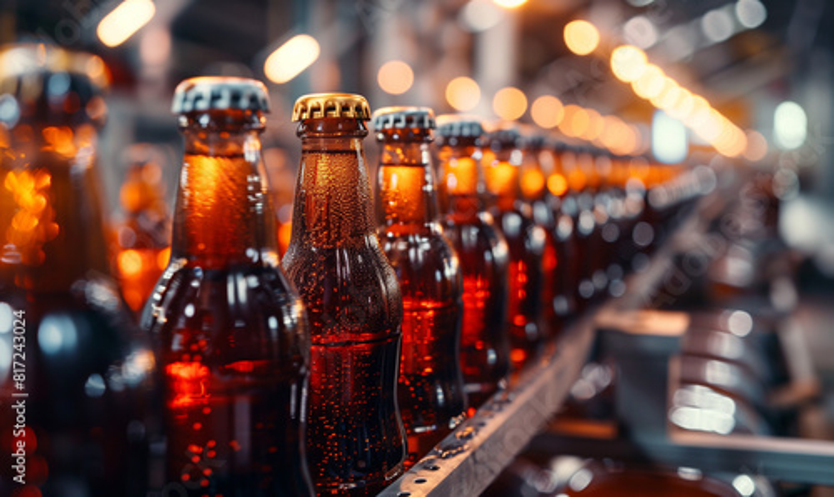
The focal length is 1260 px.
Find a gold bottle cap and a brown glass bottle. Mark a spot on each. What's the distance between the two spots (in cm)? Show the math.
Gold bottle cap: pixel (331, 107), depth ≈ 52.3 cm
Brown glass bottle: pixel (421, 277), depth ≈ 62.0 cm
Gap in the image plane ≈ 8.2 cm
Depth gap = 62.0 − 52.3 = 9.7 cm
Distance = √(gap in the image plane² + depth gap²) = √(8.2² + 9.7²) = 12.7 cm
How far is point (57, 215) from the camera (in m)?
0.422
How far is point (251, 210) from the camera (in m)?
0.476
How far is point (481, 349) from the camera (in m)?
0.705
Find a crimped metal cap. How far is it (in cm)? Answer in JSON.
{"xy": [219, 94], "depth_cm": 45.5}
